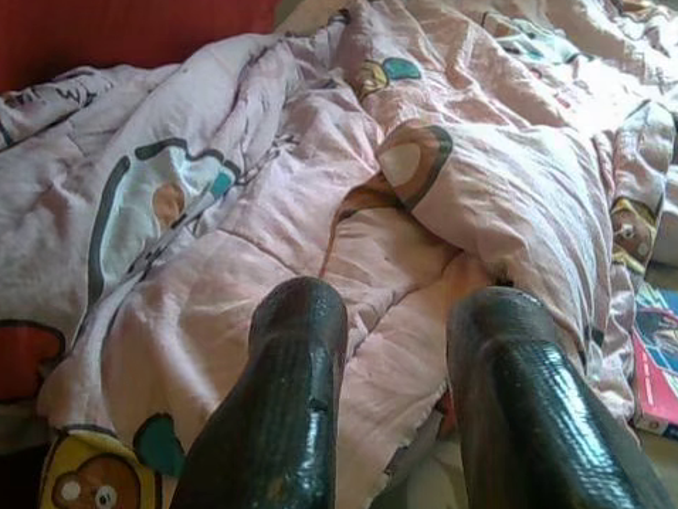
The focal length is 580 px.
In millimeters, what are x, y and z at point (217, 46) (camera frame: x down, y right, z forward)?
(-184, -107, 517)

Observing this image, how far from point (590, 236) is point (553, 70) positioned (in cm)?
45.8

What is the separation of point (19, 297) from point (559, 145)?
0.349 m

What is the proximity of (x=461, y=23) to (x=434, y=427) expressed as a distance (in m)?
0.617

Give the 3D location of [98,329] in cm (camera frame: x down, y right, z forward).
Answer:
(4.1, -13.0, 30.8)

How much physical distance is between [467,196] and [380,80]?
29.4cm

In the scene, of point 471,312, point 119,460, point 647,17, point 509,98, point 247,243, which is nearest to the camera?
point 471,312

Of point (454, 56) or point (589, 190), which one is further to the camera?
point (454, 56)

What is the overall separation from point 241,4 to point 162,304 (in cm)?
36.2

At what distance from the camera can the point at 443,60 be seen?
0.690 meters

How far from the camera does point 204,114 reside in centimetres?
42.4

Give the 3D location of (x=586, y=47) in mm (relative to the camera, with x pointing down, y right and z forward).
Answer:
(-302, 362, 834)

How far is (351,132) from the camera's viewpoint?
0.509m

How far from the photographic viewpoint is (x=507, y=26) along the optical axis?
808 mm

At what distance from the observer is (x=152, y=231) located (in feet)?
1.125

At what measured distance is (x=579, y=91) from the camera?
69.1cm

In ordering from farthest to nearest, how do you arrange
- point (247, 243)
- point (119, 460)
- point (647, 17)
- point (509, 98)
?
point (647, 17), point (509, 98), point (247, 243), point (119, 460)

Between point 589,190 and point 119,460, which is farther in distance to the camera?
point 589,190

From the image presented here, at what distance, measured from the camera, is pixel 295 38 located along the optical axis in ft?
2.084

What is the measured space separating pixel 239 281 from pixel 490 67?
0.475 meters

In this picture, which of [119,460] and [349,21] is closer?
[119,460]

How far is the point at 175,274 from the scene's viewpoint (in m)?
0.337

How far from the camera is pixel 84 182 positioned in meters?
0.331
